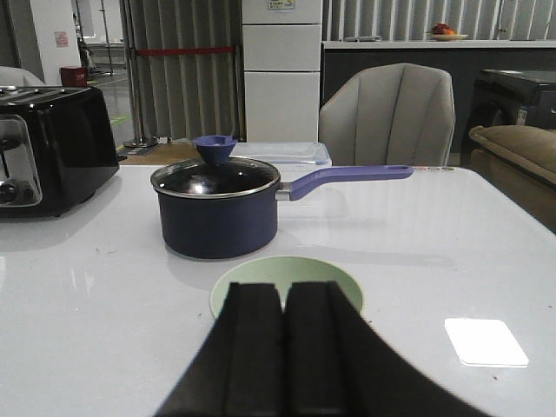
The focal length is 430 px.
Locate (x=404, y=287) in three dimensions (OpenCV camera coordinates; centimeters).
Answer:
(14.8, 10.3, 49.3)

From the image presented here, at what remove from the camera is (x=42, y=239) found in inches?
23.86

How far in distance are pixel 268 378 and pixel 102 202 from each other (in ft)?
2.348

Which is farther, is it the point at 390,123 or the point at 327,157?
the point at 390,123

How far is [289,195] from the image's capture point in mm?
591

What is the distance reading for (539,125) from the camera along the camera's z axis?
1729mm

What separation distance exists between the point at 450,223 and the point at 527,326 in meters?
0.246

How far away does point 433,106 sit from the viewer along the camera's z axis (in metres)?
1.443

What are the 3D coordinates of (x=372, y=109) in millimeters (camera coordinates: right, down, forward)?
(361, -332, 1593)

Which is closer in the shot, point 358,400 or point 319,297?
point 358,400

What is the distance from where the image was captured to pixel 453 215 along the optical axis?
0.685 m

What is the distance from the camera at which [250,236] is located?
0.560 metres

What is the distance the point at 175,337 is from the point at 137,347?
0.115 feet

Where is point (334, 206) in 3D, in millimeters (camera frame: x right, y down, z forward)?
(101, 13, 724)

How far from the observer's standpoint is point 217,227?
534mm

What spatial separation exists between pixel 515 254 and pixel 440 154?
2.921ft

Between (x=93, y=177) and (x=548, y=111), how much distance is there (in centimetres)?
172.7

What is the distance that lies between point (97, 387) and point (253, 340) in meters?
0.325

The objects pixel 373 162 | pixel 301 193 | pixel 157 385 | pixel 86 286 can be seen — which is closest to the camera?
pixel 157 385

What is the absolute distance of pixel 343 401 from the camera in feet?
0.251

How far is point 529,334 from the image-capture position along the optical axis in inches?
16.35

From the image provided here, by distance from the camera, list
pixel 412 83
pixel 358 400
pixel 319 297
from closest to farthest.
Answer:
pixel 358 400 → pixel 319 297 → pixel 412 83

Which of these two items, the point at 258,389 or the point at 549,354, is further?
the point at 549,354
